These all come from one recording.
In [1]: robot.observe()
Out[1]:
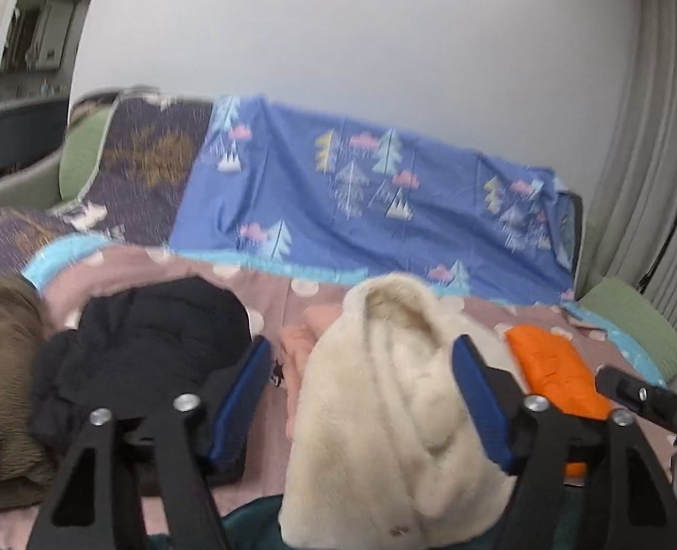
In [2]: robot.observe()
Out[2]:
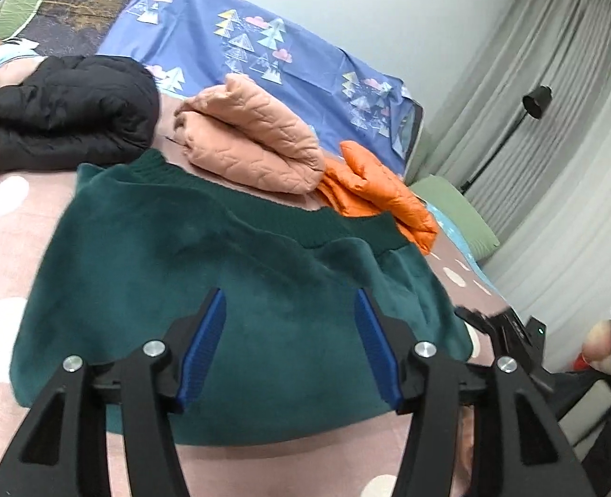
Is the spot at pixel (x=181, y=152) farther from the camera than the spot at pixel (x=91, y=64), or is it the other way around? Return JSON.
{"result": "spot at pixel (x=181, y=152)"}
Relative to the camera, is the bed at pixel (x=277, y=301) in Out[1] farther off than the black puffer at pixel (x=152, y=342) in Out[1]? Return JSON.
{"result": true}
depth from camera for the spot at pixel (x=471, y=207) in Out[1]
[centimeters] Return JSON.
{"result_cm": 101}
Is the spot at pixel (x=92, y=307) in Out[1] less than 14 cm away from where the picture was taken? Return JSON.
{"result": false}
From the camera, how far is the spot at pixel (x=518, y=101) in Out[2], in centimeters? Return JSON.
{"result_cm": 107}
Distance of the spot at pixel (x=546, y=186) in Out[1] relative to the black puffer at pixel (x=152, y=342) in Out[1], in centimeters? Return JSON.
{"result_cm": 129}
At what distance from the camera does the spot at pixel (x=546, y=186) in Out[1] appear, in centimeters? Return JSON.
{"result_cm": 100}
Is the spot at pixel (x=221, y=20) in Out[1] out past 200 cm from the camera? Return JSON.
{"result": false}
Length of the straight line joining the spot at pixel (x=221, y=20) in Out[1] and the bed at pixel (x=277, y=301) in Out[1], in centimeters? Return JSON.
{"result_cm": 112}
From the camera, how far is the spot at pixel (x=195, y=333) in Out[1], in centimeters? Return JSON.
{"result_cm": 35}
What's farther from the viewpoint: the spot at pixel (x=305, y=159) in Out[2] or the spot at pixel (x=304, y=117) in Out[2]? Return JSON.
{"result": "spot at pixel (x=304, y=117) in Out[2]"}
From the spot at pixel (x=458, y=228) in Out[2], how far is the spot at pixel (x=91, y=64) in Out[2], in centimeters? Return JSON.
{"result_cm": 135}
